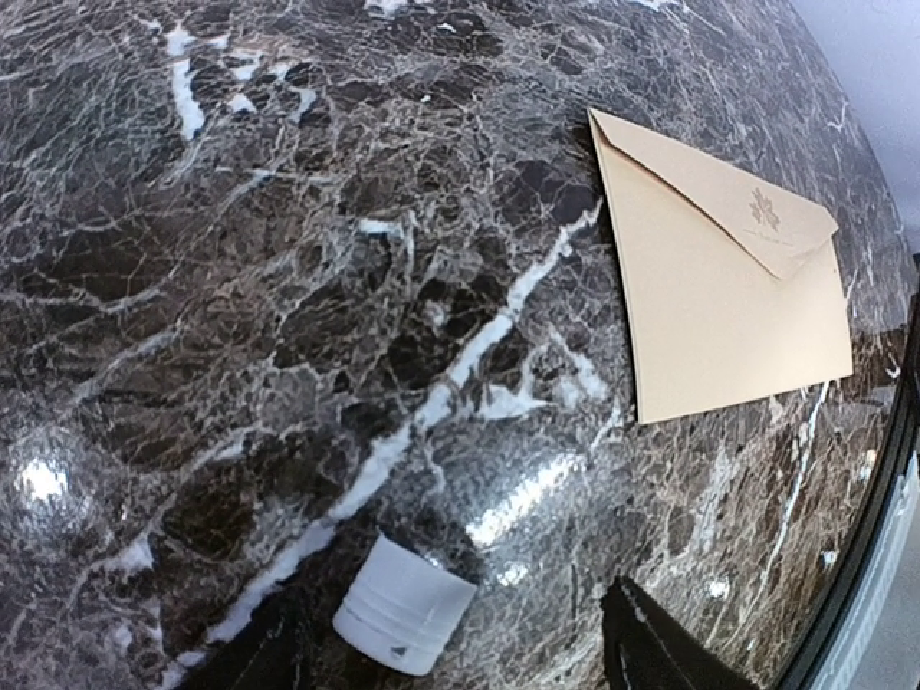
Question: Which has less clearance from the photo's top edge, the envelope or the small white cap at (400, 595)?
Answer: the envelope

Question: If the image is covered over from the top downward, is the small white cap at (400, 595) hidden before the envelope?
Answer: no

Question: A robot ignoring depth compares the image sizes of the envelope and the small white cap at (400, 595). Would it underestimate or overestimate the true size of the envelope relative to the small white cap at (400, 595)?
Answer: underestimate

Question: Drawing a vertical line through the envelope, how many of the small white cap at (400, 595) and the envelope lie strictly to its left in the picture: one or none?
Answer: one

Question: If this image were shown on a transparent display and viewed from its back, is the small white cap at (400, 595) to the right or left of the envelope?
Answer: right

